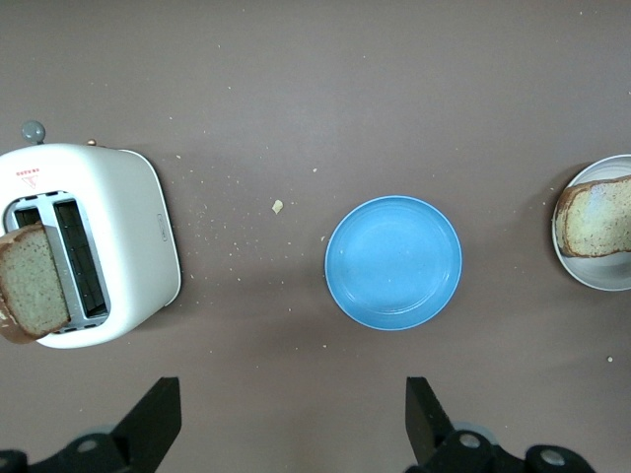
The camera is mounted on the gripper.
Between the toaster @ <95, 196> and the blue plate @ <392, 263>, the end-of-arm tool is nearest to the toaster.
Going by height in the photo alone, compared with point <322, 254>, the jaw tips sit lower.
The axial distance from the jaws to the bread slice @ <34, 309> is 0.200 m.
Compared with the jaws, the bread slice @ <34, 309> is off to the left.
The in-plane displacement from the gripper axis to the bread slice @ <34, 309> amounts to 0.265 m left and 0.023 m down.
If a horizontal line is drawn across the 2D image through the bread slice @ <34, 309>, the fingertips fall below it.
